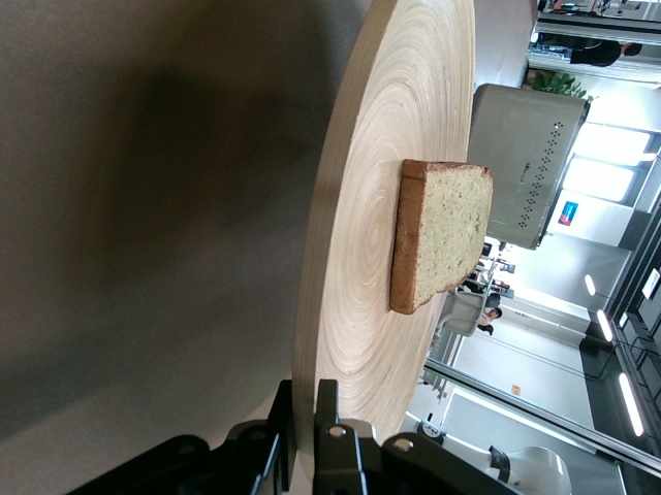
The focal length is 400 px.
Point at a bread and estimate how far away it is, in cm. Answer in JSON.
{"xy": [443, 232], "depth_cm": 25.3}
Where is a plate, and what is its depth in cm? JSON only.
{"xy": [382, 156], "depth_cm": 19.2}
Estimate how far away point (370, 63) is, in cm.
12.9
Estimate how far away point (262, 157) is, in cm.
21.6
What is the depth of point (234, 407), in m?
0.280
